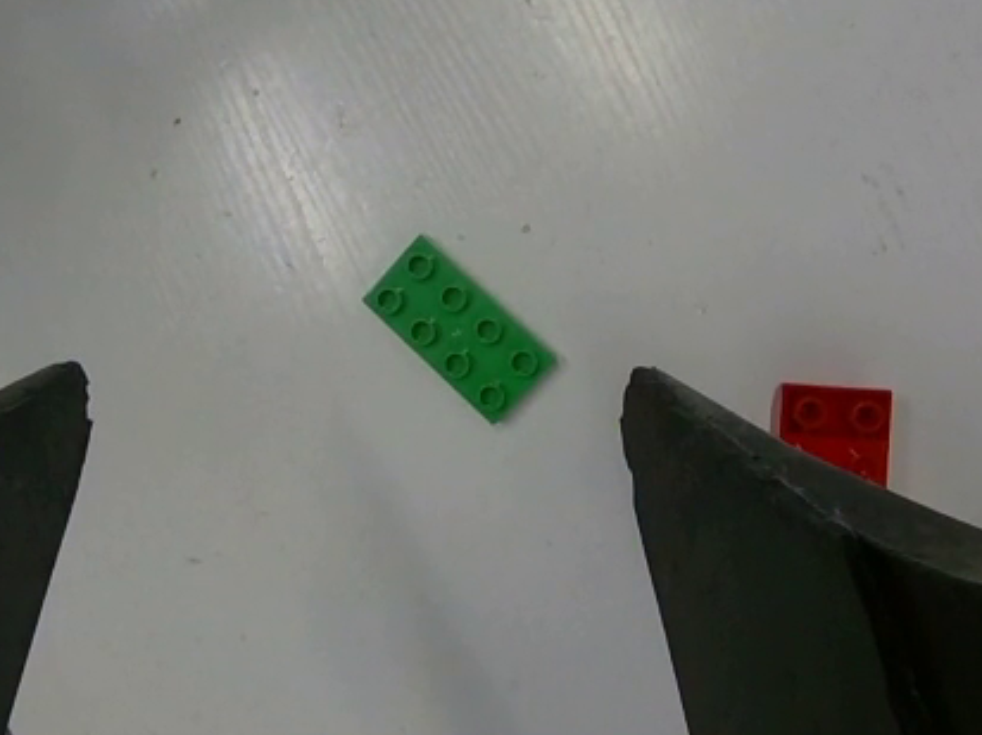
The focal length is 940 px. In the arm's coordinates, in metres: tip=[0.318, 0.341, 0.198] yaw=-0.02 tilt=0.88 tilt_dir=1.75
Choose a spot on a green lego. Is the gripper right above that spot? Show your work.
Green lego: at (479, 348)
Where the gripper would land: (496, 316)
Offset right in the picture ≈ -0.006 m
Offset up in the picture ≈ -0.011 m
Picture right, in the arm's axes = (cos(yaw), sin(yaw)) = (cos(-0.02), sin(-0.02)) = (1.000, -0.020)
Picture up, in the arm's axes = (-sin(yaw), cos(yaw)) = (0.020, 1.000)
Move = offset right * picture right + offset up * picture up = -0.006 * (1.000, -0.020) + (-0.011) * (0.020, 1.000) = (-0.006, -0.011) m
New position = tip + move = (0.318, 0.341) + (-0.006, -0.011) = (0.312, 0.330) m
Length of the move = sqrt((-0.006)^2 + (-0.011)^2) = 0.013 m
Lined up (within 0.02 m)? 0.013 < 0.02, so yes
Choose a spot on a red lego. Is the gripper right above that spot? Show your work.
Red lego: at (838, 424)
Where the gripper would land: (496, 316)
Offset right in the picture ≈ 0.107 m
Offset up in the picture ≈ -0.032 m
Picture right, in the arm's axes = (cos(yaw), sin(yaw)) = (cos(-0.02), sin(-0.02)) = (1.000, -0.020)
Picture up, in the arm's axes = (-sin(yaw), cos(yaw)) = (0.020, 1.000)
Move = offset right * picture right + offset up * picture up = 0.107 * (1.000, -0.020) + (-0.032) * (0.020, 1.000) = (0.106, -0.034) m
New position = tip + move = (0.318, 0.341) + (0.106, -0.034) = (0.424, 0.307) m
Length of the move = sqrt(0.106^2 + (-0.034)^2) = 0.111 m
Lined up (within 0.02 m)? 0.111 >= 0.02, so no
